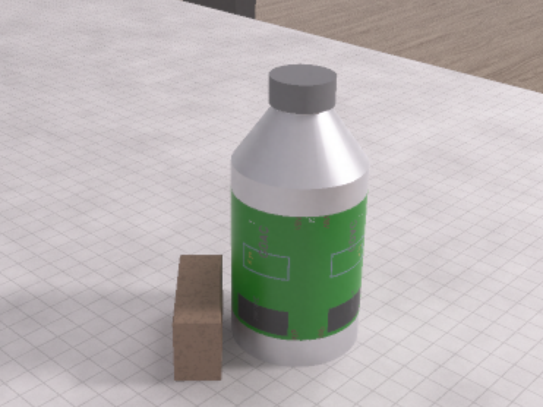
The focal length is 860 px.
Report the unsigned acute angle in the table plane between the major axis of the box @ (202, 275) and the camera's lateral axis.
88°

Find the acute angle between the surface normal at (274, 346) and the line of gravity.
90°

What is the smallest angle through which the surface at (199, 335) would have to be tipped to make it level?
90°

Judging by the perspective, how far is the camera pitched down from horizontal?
27°

